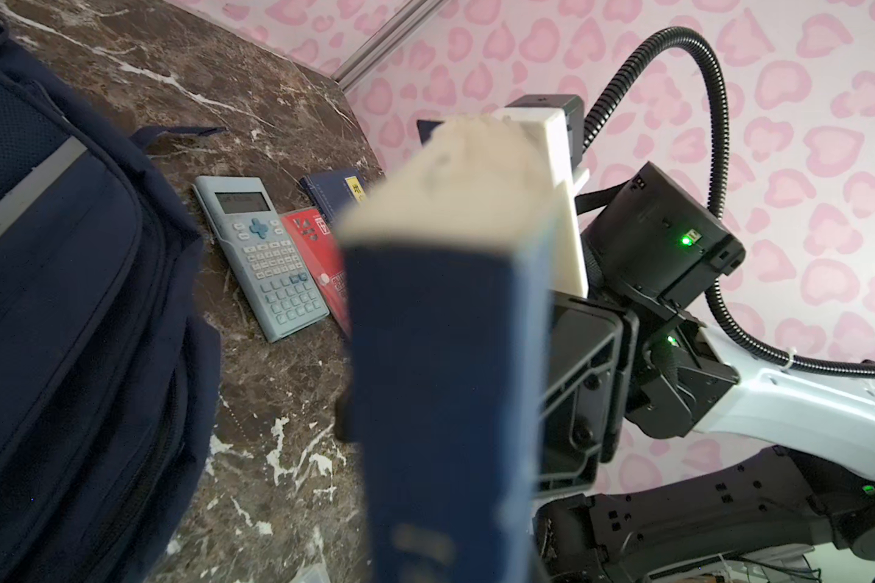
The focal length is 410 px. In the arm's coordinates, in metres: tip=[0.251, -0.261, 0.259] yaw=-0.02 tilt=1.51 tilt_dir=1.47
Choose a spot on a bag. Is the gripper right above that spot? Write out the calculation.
Bag: pixel (53, 354)
Going straight down, the gripper lands: below the picture
Gap right in the picture ≈ -0.071 m
Gap up in the picture ≈ 0.090 m
Picture right, in the arm's axes = (cos(yaw), sin(yaw)) = (cos(-0.02), sin(-0.02)) = (1.000, -0.020)
Picture up, in the arm's axes = (-sin(yaw), cos(yaw)) = (0.020, 1.000)
Move = gap right * picture right + gap up * picture up = -0.071 * (1.000, -0.020) + 0.090 * (0.020, 1.000) = (-0.069, 0.091) m
Target = tip + move = (0.251, -0.261) + (-0.069, 0.091) = (0.182, -0.170) m
Distance to move = sqrt((-0.069)^2 + 0.091^2) = 0.114 m
Lined up (within 0.02 m)? 0.114 >= 0.02, so no
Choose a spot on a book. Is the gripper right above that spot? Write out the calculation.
Book: pixel (309, 229)
Going straight down, the gripper lands: below the picture
Gap right in the picture ≈ 0.027 m
Gap up in the picture ≈ 0.379 m
Picture right, in the arm's axes = (cos(yaw), sin(yaw)) = (cos(-0.02), sin(-0.02)) = (1.000, -0.020)
Picture up, in the arm's axes = (-sin(yaw), cos(yaw)) = (0.020, 1.000)
Move = gap right * picture right + gap up * picture up = 0.027 * (1.000, -0.020) + 0.379 * (0.020, 1.000) = (0.035, 0.378) m
Target = tip + move = (0.251, -0.261) + (0.035, 0.378) = (0.286, 0.117) m
Distance to move = sqrt(0.035^2 + 0.378^2) = 0.380 m
Lined up (within 0.02 m)? 0.380 >= 0.02, so no
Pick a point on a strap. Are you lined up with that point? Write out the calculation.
Strap: pixel (147, 135)
Going straight down, the gripper lands: below the picture
Gap right in the picture ≈ -0.140 m
Gap up in the picture ≈ 0.309 m
Picture right, in the arm's axes = (cos(yaw), sin(yaw)) = (cos(-0.02), sin(-0.02)) = (1.000, -0.020)
Picture up, in the arm's axes = (-sin(yaw), cos(yaw)) = (0.020, 1.000)
Move = gap right * picture right + gap up * picture up = -0.140 * (1.000, -0.020) + 0.309 * (0.020, 1.000) = (-0.134, 0.312) m
Target = tip + move = (0.251, -0.261) + (-0.134, 0.312) = (0.117, 0.051) m
Distance to move = sqrt((-0.134)^2 + 0.312^2) = 0.340 m
Lined up (within 0.02 m)? 0.340 >= 0.02, so no
